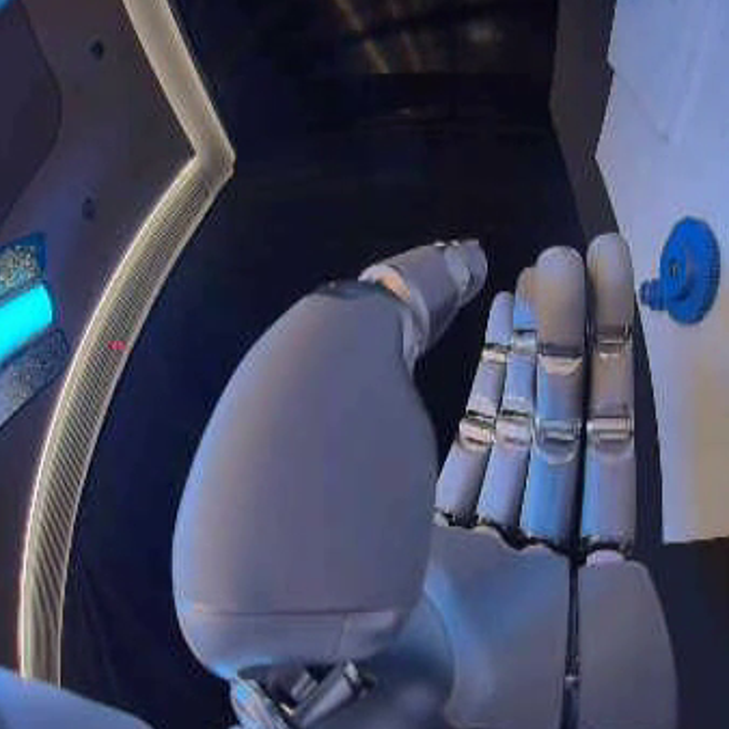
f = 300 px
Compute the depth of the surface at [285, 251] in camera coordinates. ~0.996 m
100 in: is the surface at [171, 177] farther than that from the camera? no
